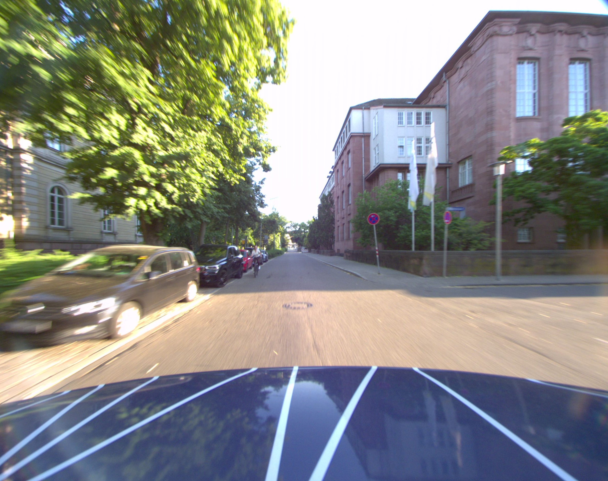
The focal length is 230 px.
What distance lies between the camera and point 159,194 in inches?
475

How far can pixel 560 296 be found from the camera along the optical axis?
7.69 metres

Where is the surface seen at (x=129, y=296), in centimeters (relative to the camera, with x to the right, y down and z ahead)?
(-322, 102, 413)

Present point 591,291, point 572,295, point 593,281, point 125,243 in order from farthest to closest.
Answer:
1. point 125,243
2. point 593,281
3. point 591,291
4. point 572,295

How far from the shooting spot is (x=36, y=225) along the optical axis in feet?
53.6

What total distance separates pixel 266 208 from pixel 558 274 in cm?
2226

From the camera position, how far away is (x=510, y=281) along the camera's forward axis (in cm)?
1049

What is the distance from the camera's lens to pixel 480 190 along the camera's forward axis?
64.6 feet

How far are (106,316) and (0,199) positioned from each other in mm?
20627

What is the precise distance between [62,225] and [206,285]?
19726mm

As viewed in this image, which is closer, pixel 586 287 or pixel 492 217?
pixel 586 287

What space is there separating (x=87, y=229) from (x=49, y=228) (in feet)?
11.7

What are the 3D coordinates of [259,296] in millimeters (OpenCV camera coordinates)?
(-1581, 1971, 8018)

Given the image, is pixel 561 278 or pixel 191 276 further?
pixel 561 278

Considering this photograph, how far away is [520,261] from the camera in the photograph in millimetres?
11345

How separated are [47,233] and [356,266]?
2404 cm

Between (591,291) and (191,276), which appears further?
(591,291)

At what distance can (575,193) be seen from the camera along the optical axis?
44.5 ft

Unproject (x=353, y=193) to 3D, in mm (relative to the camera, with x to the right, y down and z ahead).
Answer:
(5722, -5444, 27727)

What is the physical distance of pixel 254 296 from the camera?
819cm

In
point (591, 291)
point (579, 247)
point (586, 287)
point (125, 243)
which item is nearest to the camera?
point (591, 291)

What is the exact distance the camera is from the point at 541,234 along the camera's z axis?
18800mm

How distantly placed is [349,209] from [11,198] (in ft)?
97.1
